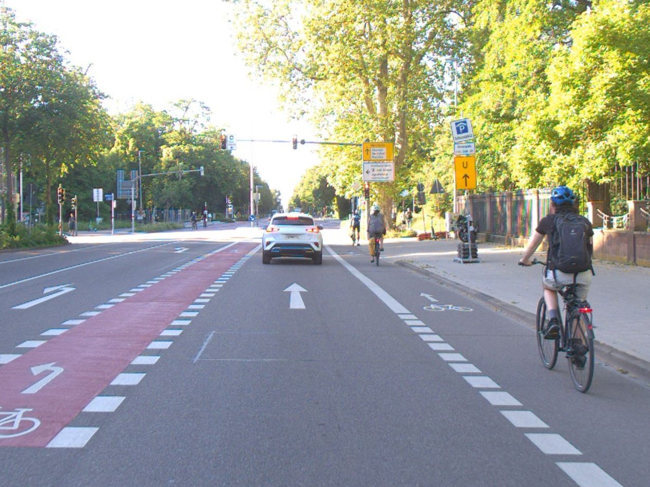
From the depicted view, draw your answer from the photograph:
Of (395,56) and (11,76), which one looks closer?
(11,76)

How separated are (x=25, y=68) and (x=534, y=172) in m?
27.3

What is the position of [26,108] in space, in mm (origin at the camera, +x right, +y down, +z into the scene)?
(-13438, -5772, 37730)

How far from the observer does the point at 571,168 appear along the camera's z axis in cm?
2376

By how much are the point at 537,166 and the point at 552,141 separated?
2.98 ft

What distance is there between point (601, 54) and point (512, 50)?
28.5ft

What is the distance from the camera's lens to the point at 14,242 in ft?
131

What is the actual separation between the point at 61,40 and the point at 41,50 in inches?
126

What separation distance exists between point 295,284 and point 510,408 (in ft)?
36.2

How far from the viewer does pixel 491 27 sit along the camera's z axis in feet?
123

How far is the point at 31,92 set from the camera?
42.3 metres

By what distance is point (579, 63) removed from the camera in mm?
21287

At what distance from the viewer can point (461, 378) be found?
26.3ft

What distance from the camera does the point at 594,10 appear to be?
20.5 m

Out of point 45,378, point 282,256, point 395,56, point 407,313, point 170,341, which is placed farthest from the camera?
point 395,56

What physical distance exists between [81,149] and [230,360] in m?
38.3

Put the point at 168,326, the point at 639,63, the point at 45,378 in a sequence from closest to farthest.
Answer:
the point at 45,378
the point at 168,326
the point at 639,63

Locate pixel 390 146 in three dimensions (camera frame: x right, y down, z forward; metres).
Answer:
(3.79, -5.35, 49.58)

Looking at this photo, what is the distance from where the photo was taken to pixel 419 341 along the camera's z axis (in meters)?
10.2

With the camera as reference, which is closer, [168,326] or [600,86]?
[168,326]

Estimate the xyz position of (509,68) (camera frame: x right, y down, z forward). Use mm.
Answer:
(6687, -6066, 31297)

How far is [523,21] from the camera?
31.8 m

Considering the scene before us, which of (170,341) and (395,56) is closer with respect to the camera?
(170,341)
